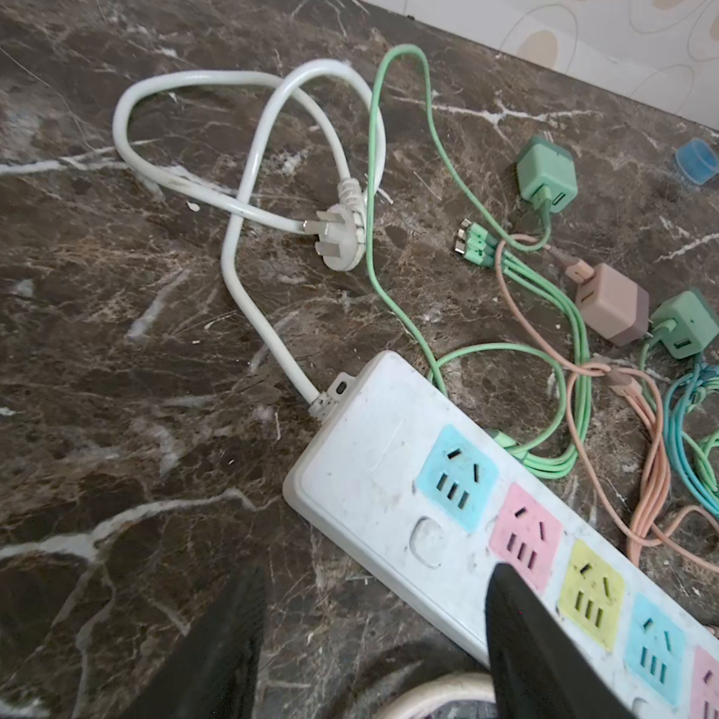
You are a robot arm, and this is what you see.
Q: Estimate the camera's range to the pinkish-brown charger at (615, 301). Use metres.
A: 0.286 m
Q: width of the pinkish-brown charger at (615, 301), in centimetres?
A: 4.4 cm
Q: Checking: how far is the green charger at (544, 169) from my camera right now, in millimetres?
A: 309 mm
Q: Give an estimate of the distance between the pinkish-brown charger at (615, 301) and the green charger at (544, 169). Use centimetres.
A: 10.9 cm
